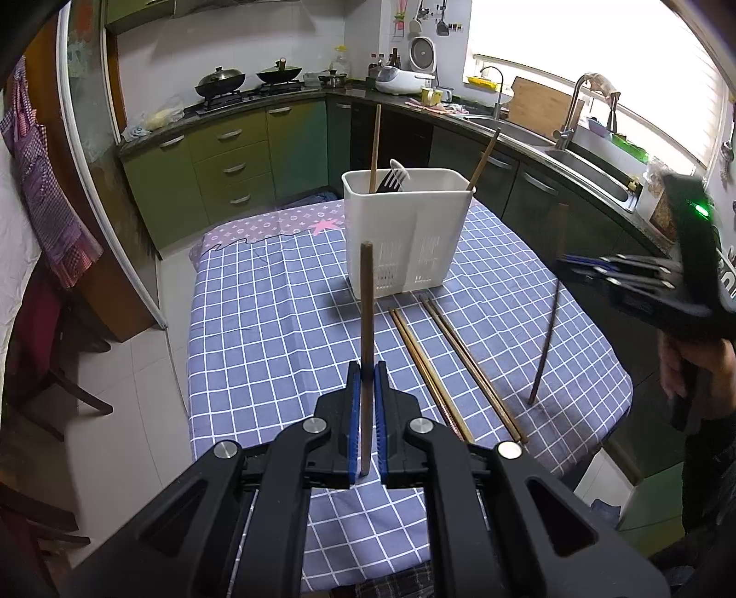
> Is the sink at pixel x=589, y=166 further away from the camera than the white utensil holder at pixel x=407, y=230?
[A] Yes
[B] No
A
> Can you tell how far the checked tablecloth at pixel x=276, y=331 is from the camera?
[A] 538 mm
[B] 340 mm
B
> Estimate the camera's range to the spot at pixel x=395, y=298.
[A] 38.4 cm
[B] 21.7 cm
A
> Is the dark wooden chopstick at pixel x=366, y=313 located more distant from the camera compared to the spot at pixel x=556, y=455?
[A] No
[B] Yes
A
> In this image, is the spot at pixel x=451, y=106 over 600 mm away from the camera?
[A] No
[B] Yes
B
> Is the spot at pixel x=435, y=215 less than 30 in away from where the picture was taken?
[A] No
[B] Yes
B
